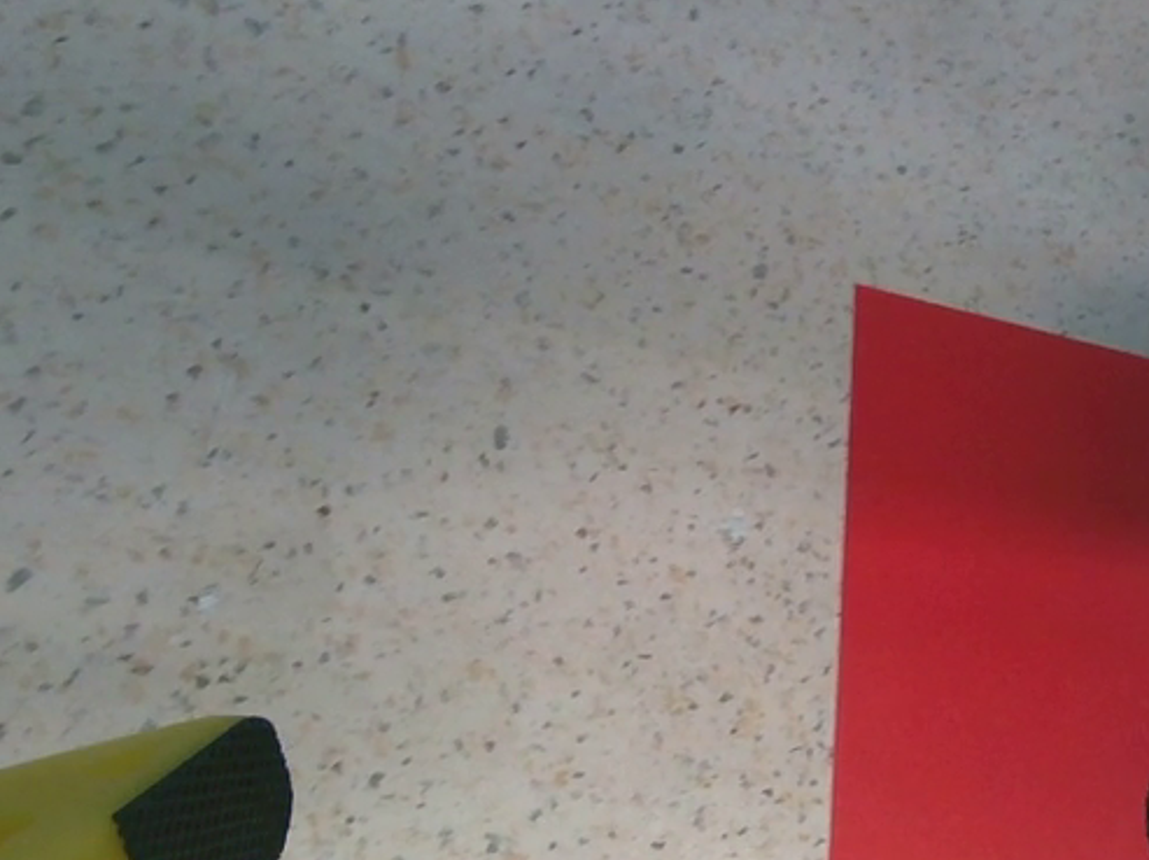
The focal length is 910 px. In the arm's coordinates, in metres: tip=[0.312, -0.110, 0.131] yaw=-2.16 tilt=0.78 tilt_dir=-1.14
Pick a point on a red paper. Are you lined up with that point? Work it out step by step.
Red paper: at (1063, 539)
Going straight down, the gripper lands at: (465, 671)
Error right in the image: about 0.183 m
Error up in the image: about 0.034 m
Image right, in the arm's axes = (cos(yaw), sin(yaw)) = (cos(-2.16), sin(-2.16)) = (-0.556, -0.831)
Image up, in the arm's axes = (-sin(yaw), cos(yaw)) = (0.831, -0.556)
Move = error right * image right + error up * image up = 0.183 * (-0.556, -0.831) + 0.034 * (0.831, -0.556) = (-0.073, -0.171) m
Goal = tip + move = (0.312, -0.110) + (-0.073, -0.171) = (0.239, -0.281) m
Length of the move = sqrt((-0.073)^2 + (-0.171)^2) = 0.186 m
Lined up (within 0.02 m)? 0.186 >= 0.02, so no
